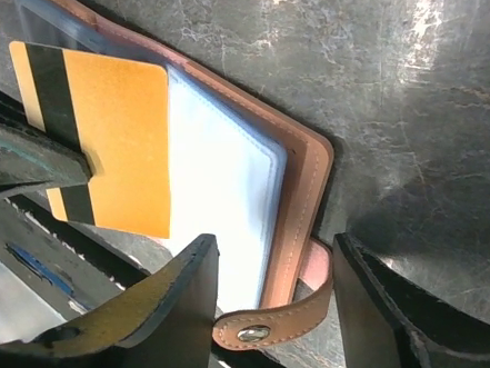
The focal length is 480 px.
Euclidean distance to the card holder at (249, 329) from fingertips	0.027 m
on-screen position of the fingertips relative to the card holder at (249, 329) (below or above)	above
